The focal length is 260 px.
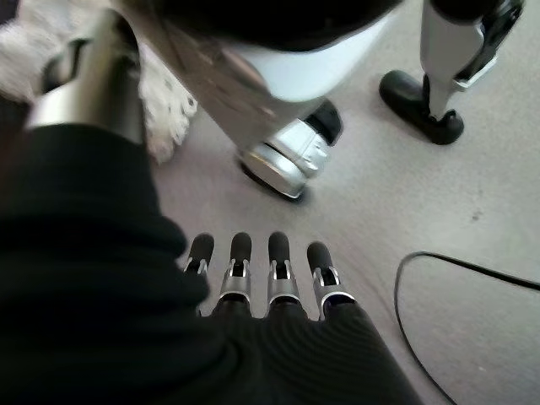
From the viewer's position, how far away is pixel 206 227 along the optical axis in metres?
0.635

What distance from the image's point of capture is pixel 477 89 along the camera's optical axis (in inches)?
20.13

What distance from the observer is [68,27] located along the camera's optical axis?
0.435 meters

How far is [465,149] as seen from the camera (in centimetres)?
49.8

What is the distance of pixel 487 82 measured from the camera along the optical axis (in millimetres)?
506

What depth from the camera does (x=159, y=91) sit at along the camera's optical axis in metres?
0.590

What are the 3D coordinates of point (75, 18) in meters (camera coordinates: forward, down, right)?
(0.435, -0.271, -0.280)

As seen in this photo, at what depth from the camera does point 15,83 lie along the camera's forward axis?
1.522 ft

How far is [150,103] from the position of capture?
594mm

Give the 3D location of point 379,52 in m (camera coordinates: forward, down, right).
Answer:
(0.548, -0.276, 0.262)

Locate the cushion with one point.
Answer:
(165, 110)
